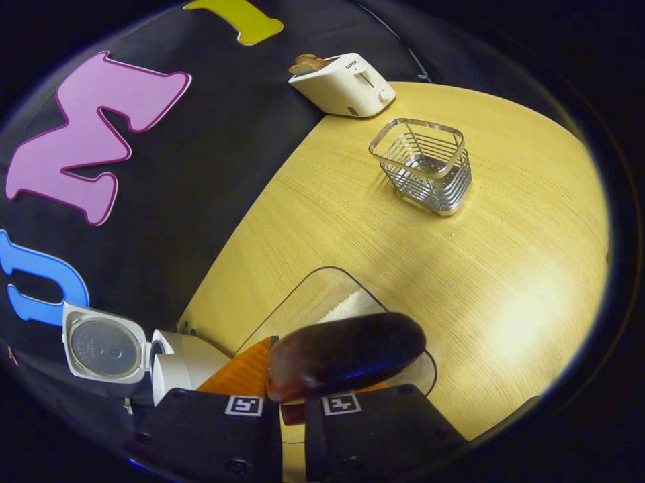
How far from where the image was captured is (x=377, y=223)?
0.33 metres

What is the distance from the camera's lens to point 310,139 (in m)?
0.52

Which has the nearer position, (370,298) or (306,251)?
(370,298)

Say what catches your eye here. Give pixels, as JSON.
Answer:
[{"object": "clear tray", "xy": [316, 302]}, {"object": "wire chopstick holder", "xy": [424, 165]}, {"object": "white toaster", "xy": [342, 84]}, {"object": "wooden spoon", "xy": [346, 352]}]

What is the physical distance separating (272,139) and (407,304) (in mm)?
488

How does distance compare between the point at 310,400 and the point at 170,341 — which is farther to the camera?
the point at 170,341

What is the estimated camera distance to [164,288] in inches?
18.54

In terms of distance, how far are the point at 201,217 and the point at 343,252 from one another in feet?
1.16

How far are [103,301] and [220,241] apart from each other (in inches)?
15.35

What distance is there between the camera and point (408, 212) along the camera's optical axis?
0.30 meters

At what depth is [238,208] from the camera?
532 millimetres

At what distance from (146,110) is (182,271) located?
0.48 meters

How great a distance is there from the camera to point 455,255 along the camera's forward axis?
9.54 inches

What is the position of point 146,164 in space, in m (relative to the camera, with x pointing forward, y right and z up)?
(0.278, -0.318, 0.173)

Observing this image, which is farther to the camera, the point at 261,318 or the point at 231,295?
the point at 231,295

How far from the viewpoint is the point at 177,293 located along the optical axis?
0.52 m

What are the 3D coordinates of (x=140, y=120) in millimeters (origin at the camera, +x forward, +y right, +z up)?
(211, -294, 248)

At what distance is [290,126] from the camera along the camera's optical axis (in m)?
0.48
